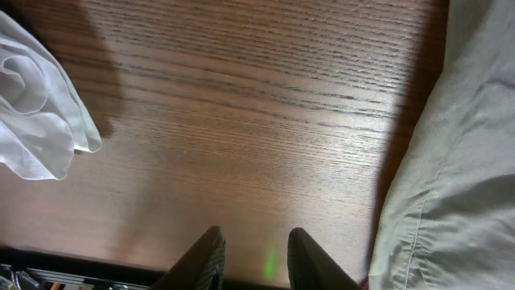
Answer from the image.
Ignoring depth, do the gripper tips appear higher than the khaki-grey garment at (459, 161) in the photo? No.
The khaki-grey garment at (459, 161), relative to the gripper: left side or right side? Right, as far as I can tell.
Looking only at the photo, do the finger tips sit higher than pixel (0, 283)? Yes.
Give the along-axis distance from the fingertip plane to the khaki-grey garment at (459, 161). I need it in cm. Approximately 6.4 centimeters.
